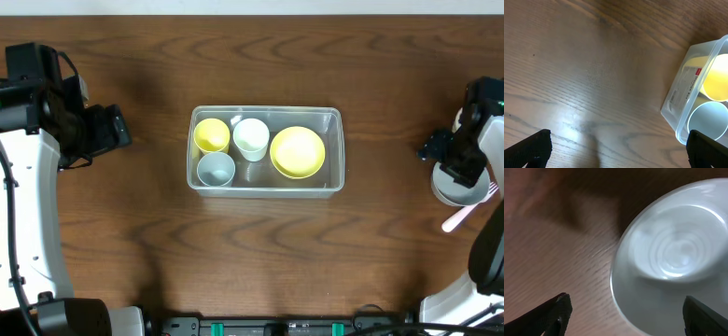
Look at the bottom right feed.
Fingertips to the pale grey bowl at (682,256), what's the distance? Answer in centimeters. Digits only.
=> 7.4
